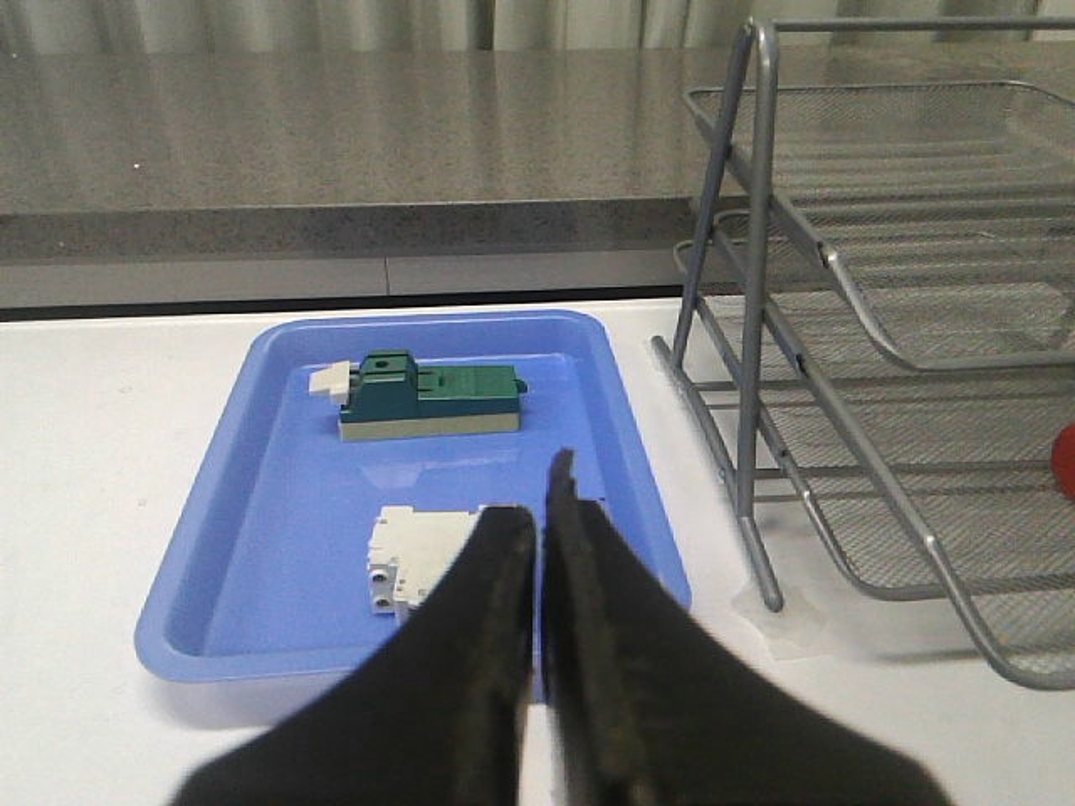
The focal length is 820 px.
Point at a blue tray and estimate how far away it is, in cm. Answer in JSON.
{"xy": [254, 506], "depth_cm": 49.4}
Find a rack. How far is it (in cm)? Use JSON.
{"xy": [756, 303], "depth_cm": 42.6}
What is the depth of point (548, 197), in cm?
68.2
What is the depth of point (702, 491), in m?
0.513
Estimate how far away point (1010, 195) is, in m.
0.514
